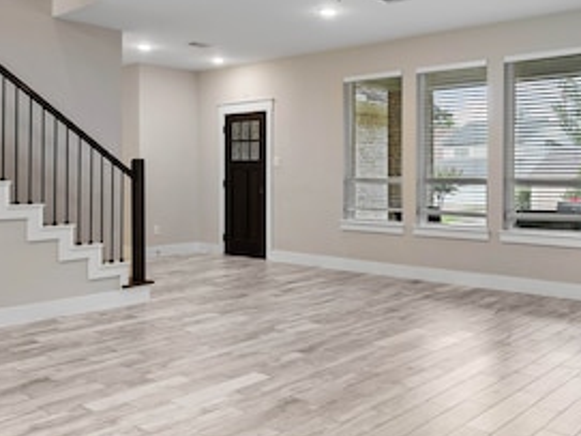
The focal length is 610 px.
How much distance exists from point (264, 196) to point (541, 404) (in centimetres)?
588

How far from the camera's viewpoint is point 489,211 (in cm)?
628

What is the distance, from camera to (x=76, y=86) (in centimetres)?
625

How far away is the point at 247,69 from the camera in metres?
8.71

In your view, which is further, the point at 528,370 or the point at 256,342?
the point at 256,342

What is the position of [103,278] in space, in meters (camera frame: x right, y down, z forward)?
(-1.63, 0.51, 5.74)

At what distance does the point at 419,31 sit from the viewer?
21.4 ft

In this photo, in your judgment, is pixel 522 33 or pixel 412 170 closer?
pixel 522 33

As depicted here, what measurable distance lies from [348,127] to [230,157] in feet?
7.34

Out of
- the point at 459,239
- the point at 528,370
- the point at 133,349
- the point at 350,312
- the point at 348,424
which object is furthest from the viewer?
the point at 459,239

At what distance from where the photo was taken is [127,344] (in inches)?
179

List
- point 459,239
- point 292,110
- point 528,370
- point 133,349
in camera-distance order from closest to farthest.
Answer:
1. point 528,370
2. point 133,349
3. point 459,239
4. point 292,110

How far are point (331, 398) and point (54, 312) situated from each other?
10.1ft

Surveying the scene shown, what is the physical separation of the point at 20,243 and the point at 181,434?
297 centimetres

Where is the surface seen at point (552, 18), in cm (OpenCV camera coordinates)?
(261, -198, 564)

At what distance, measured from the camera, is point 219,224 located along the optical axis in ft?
30.7

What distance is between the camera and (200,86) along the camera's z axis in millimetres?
9413

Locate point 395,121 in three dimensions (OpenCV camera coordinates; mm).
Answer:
(1308, -1188, 7242)

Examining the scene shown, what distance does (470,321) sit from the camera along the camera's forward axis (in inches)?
194

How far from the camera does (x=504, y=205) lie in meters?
6.18

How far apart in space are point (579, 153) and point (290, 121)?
386cm

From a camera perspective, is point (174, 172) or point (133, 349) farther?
point (174, 172)

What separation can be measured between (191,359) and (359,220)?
3.85 meters
